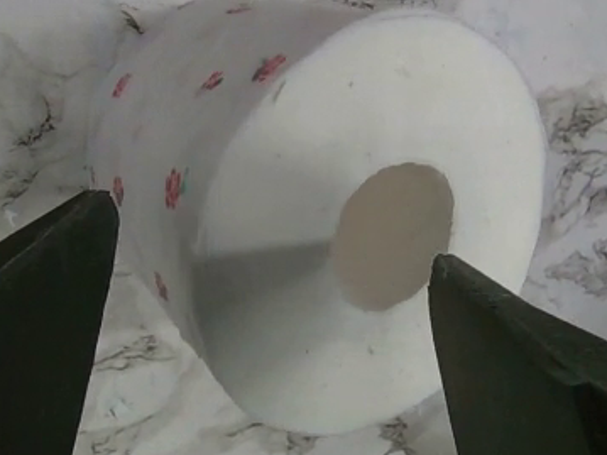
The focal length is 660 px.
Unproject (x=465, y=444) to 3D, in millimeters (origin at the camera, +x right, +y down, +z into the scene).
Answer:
(27, 37, 115)

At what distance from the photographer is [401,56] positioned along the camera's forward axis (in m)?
0.15

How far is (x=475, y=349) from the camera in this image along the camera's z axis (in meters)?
0.11

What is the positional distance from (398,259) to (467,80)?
0.05 metres

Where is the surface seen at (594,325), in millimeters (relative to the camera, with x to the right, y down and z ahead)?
(187, 63, 432)

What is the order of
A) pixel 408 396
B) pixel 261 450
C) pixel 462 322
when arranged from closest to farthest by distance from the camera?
pixel 462 322 → pixel 408 396 → pixel 261 450

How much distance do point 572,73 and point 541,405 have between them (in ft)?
1.02

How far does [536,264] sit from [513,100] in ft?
0.76

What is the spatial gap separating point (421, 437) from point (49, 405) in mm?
304

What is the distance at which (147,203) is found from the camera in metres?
0.17

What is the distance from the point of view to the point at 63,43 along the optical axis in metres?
0.22

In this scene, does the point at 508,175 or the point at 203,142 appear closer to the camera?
the point at 203,142

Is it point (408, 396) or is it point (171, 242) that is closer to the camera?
point (171, 242)

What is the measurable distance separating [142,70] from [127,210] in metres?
0.05

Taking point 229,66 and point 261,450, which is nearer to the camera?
point 229,66

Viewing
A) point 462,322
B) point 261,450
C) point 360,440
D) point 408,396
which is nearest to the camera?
point 462,322

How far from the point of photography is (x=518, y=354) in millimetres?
92

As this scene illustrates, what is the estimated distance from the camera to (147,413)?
0.932ft

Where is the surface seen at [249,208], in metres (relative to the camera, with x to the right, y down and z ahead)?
(-0.012, -0.004, 0.145)

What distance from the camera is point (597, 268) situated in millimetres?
415

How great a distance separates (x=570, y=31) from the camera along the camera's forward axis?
0.34m

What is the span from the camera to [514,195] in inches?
7.34

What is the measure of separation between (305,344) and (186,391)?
0.14m
